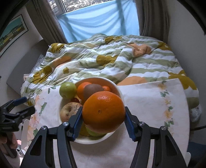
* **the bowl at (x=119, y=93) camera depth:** 0.202 metres
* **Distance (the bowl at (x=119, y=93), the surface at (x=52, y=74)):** 0.874 metres
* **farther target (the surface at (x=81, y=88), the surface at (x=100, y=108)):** the surface at (x=81, y=88)
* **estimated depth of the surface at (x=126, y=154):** 0.138 metres
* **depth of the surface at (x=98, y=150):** 0.159 metres
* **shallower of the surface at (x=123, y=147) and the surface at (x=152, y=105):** the surface at (x=123, y=147)
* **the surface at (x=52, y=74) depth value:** 0.776 metres
